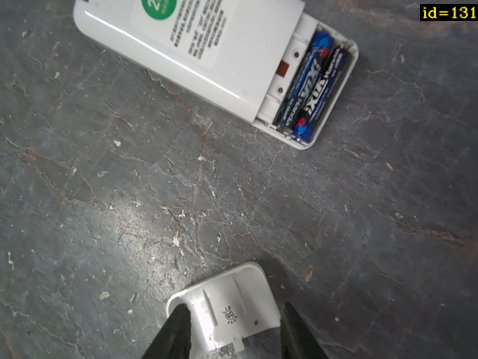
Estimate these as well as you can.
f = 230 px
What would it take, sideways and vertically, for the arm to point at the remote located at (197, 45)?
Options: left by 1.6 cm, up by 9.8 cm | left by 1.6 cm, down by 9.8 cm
left by 1.6 cm, up by 9.8 cm

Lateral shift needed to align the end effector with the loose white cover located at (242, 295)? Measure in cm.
right by 0.5 cm

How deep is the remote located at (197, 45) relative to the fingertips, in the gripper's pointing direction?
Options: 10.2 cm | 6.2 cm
6.2 cm

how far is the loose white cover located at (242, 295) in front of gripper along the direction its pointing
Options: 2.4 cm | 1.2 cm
2.4 cm

